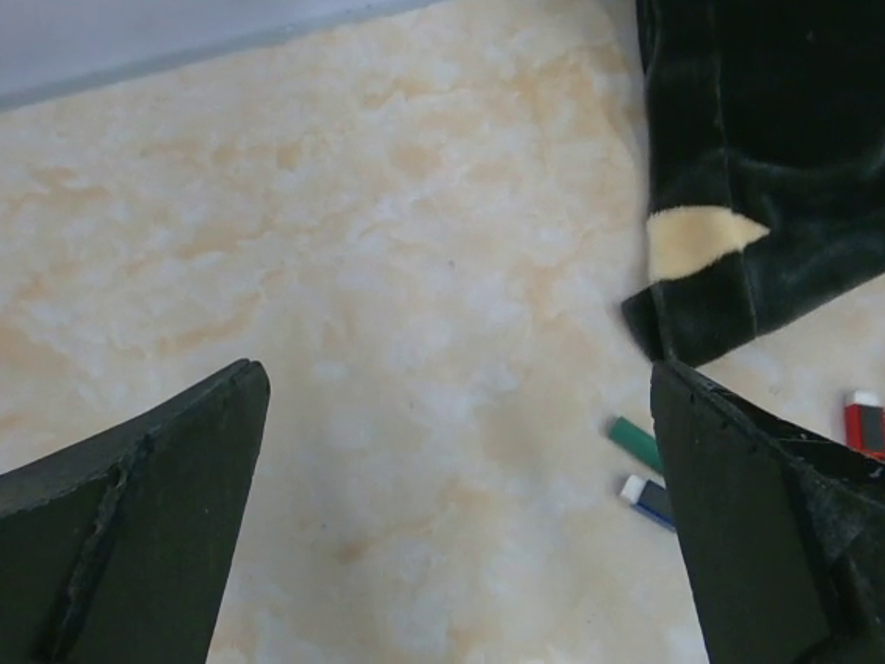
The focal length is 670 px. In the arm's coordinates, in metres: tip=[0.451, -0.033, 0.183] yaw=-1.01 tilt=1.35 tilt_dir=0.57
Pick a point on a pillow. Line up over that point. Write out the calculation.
Pillow: pixel (873, 50)
Going straight down, the gripper lands at: (475, 509)
Gap right in the image ≈ 0.180 m
Gap up in the image ≈ 0.175 m
Image right, in the arm's axes = (cos(yaw), sin(yaw)) = (cos(-1.01), sin(-1.01)) = (0.532, -0.847)
Image up, in the arm's axes = (-sin(yaw), cos(yaw)) = (0.847, 0.532)
Move = gap right × image right + gap up × image up = 0.180 × (0.532, -0.847) + 0.175 × (0.847, 0.532) = (0.244, -0.059) m
Target = tip + move = (0.451, -0.033) + (0.244, -0.059) = (0.695, -0.092) m
Distance to move = √(0.244² + (-0.059)²) = 0.251 m
Lined up to begin with (within 0.02 m)? 0.251 ≥ 0.02, so no
